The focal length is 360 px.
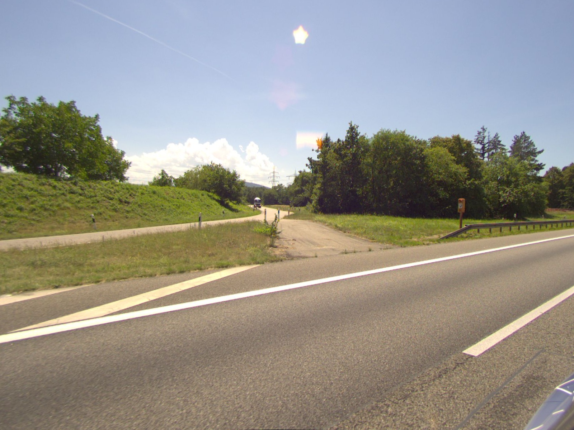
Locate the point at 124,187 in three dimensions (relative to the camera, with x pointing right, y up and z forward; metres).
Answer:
(-15.52, 2.52, 33.75)

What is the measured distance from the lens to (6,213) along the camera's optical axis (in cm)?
2097

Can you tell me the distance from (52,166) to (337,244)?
31.9 m

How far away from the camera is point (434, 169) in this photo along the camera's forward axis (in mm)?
41212

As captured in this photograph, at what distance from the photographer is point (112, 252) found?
11.3 meters

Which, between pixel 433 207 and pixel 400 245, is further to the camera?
pixel 433 207

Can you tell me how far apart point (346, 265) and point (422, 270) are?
1.94 m

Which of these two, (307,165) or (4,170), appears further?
(307,165)

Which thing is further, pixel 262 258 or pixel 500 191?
pixel 500 191

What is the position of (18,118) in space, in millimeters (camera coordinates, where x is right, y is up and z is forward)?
(-21703, 7526, 28367)

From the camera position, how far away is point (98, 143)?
33.6 metres

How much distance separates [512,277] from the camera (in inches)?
319

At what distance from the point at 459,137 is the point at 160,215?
37149mm

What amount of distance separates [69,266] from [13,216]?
15930 millimetres

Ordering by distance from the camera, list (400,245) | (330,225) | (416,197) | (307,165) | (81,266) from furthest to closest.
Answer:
(307,165) > (416,197) > (330,225) > (400,245) > (81,266)

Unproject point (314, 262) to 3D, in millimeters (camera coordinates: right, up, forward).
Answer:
(799, -1318, 10364)

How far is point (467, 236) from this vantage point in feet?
63.9

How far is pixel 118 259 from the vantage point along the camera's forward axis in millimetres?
10617

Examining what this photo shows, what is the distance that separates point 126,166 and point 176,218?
1475cm

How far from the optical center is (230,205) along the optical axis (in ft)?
196

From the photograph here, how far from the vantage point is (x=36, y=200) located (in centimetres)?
2371

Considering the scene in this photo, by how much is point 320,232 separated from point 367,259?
9093 mm

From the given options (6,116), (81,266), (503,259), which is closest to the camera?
(81,266)
